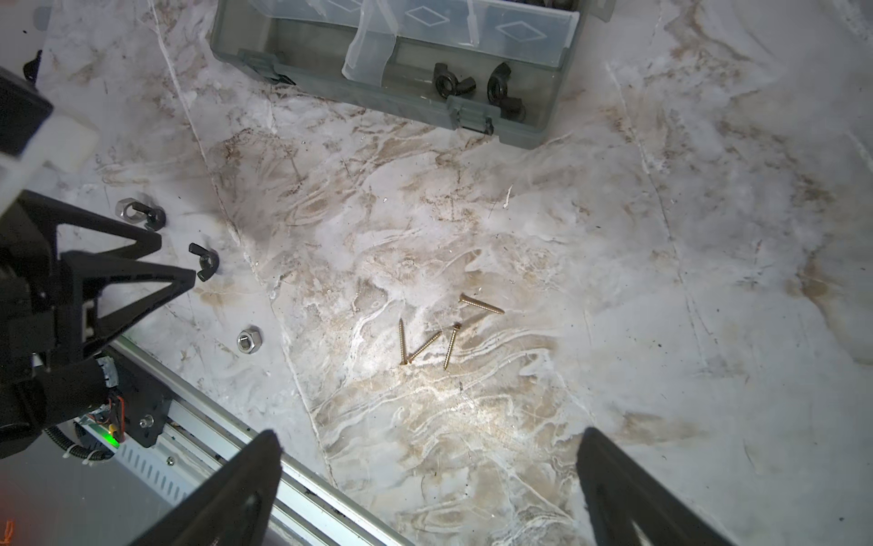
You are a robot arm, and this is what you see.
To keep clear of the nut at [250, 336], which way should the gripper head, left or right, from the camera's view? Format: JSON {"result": "right"}
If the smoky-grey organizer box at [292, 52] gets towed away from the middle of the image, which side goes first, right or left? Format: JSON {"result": "left"}
